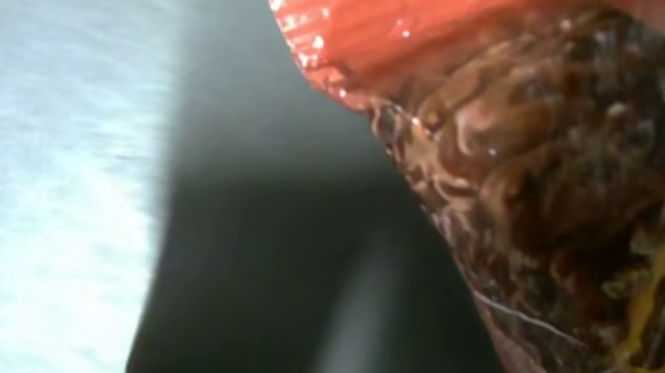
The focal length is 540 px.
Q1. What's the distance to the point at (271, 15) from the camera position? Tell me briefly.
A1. 9.0 centimeters or so.

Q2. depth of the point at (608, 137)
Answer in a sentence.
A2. The camera is 6.5 centimeters from the point at (608, 137).

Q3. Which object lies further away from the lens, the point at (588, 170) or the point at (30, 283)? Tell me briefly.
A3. Probably the point at (30, 283).

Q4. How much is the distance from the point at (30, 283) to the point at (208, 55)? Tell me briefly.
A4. Somewhere around 5.6 centimeters.

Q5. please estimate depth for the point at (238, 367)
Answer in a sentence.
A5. It's roughly 10.5 centimeters from the lens.

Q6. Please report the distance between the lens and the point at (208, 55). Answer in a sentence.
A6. Its depth is about 9.1 centimeters.

